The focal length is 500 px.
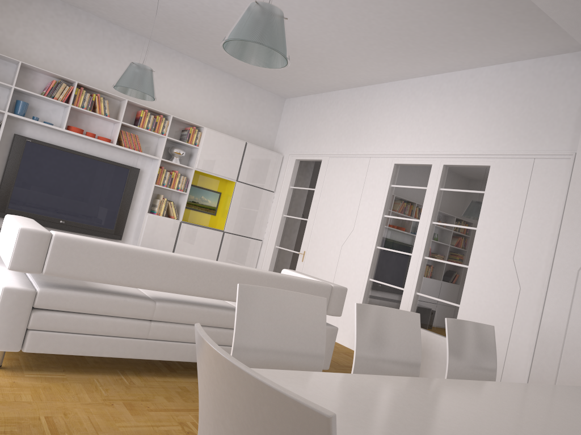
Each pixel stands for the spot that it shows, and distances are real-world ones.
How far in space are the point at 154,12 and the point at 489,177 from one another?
176 inches

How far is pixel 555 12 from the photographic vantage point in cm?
387

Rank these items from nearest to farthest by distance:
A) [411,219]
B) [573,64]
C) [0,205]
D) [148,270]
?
[148,270] → [573,64] → [411,219] → [0,205]

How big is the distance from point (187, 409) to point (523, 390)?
6.17ft

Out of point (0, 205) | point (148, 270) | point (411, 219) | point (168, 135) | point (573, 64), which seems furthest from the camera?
point (168, 135)

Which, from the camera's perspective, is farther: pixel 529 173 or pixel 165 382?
pixel 529 173

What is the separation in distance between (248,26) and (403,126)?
145 inches

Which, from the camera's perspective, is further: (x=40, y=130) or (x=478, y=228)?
(x=40, y=130)

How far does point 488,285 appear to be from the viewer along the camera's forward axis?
4.93m

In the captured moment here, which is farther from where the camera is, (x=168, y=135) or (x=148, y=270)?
(x=168, y=135)

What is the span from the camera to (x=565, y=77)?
4.78 meters

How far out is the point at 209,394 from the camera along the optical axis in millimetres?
1015

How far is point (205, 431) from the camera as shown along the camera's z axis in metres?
1.07

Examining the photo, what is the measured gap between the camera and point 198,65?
786 centimetres

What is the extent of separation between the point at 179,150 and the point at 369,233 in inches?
121

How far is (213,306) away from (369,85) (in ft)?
14.6

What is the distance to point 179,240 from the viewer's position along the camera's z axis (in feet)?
24.7

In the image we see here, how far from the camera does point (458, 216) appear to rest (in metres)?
5.44

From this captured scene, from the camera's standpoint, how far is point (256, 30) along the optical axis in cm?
306

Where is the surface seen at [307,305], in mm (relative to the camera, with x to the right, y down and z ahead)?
(75, 441, 2247)

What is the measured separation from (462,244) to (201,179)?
167 inches

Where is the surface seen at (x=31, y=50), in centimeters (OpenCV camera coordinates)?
(-337, -204, 655)

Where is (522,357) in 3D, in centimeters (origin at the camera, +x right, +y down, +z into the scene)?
(208, 135, 450)
